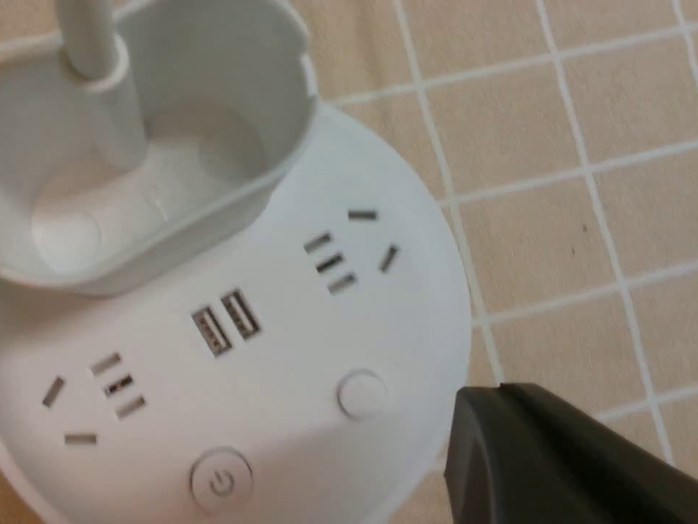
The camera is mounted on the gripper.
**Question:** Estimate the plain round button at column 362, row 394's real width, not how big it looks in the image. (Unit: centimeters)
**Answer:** 1.2 centimeters

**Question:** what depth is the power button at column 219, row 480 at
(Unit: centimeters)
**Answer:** 15.5 centimeters

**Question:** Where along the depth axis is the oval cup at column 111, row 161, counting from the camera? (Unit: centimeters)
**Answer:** 15.9 centimeters

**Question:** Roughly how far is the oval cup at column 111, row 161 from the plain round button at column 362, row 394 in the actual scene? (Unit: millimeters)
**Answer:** 83 millimeters

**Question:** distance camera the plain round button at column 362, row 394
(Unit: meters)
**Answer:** 0.160 meters

